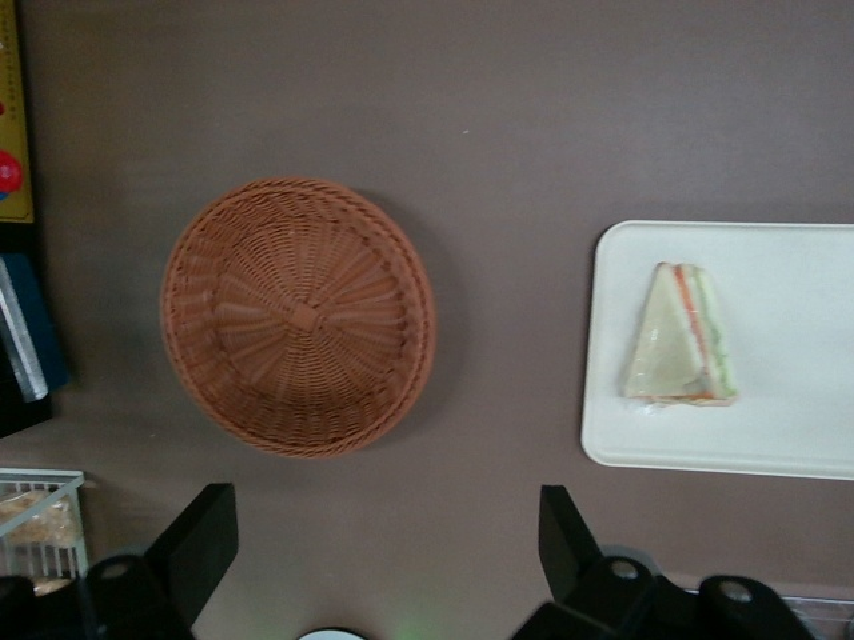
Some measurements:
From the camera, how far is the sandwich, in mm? 468
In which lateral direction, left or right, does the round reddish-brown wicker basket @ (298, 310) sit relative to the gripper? left
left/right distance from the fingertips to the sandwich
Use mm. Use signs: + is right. 241
